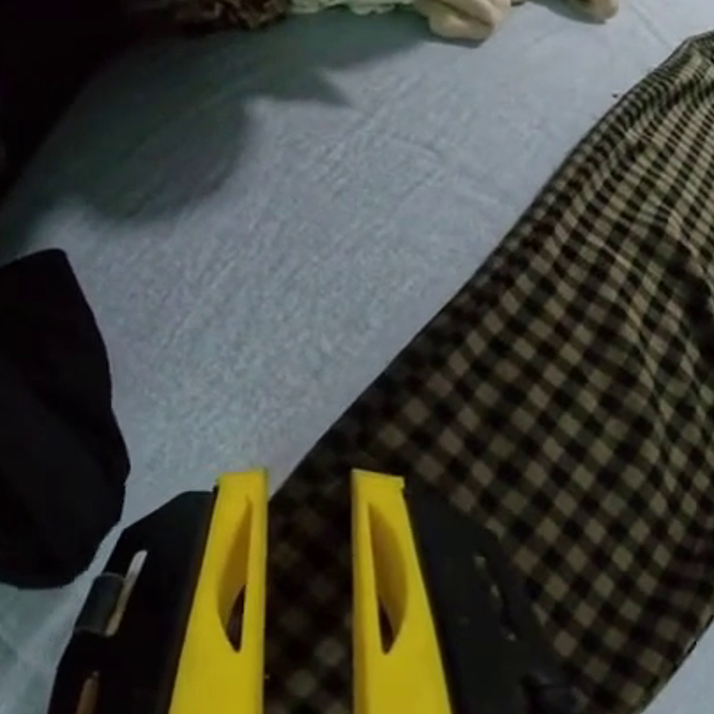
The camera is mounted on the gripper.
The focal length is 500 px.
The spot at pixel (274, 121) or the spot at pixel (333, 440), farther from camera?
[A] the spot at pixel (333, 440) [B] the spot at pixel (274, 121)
B
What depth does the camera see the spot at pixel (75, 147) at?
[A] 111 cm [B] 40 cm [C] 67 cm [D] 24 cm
D
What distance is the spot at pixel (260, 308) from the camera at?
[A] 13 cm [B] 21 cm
B
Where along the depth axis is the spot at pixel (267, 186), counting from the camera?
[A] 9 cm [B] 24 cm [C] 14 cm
B
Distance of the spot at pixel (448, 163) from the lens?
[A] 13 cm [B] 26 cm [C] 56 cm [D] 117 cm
B
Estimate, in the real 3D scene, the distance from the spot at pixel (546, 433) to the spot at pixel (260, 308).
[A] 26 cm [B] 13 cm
B
